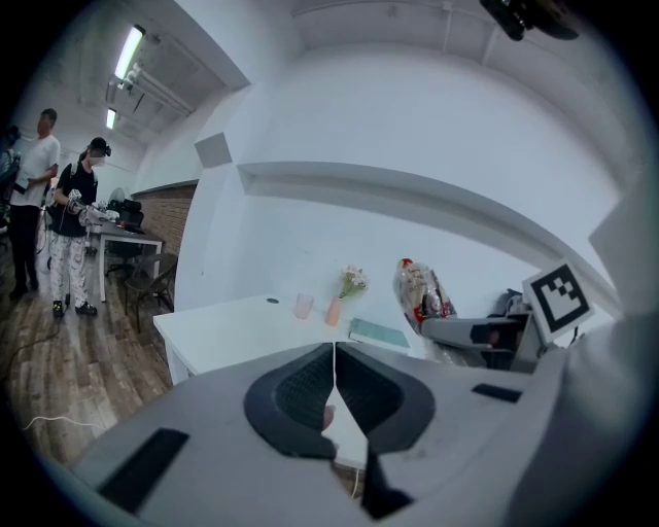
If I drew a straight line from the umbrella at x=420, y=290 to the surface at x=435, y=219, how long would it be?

65.9 cm

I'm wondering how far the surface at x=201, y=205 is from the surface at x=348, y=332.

122.3 cm

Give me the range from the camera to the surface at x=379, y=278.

72.3 cm

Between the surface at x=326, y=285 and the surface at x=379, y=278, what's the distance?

26.6 cm

